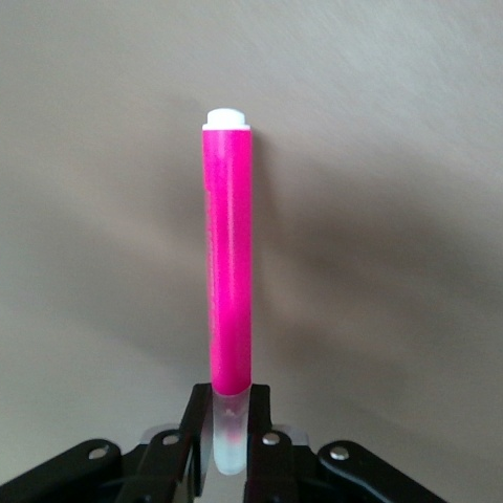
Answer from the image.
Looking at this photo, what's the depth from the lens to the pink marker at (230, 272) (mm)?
132 millimetres, roughly.
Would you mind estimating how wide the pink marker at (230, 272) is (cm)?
Roughly 1.4 centimetres.
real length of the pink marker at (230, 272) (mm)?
Estimated 132 millimetres.
